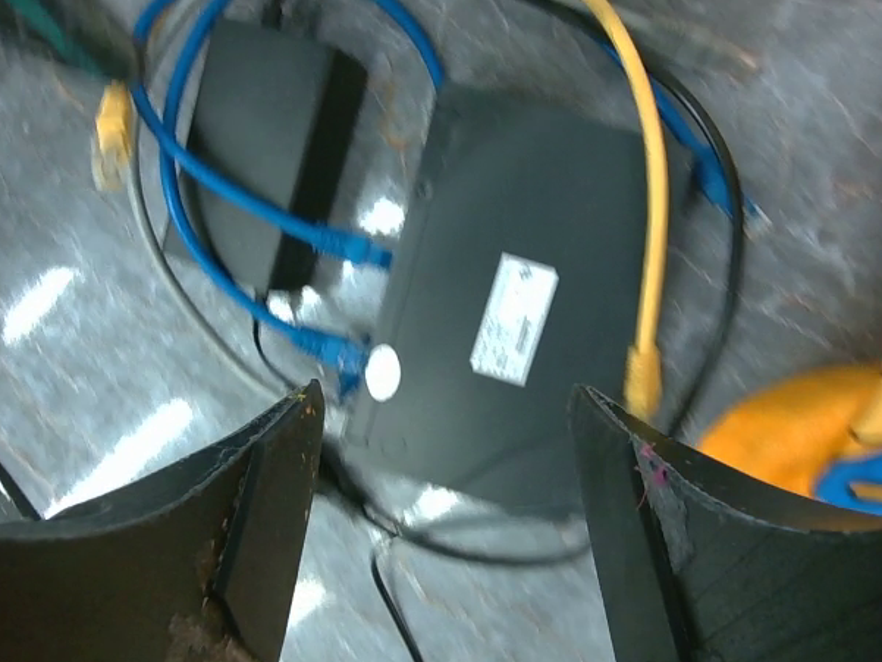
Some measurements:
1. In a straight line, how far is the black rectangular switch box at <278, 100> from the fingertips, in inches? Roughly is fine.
Approx. 6 inches.
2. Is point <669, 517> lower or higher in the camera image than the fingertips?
Lower.
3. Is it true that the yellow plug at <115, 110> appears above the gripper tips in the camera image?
Yes.
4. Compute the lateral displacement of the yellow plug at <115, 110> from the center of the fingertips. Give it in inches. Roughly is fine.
5 inches to the left.
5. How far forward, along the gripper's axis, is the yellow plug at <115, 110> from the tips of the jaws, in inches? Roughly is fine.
Approx. 5 inches.
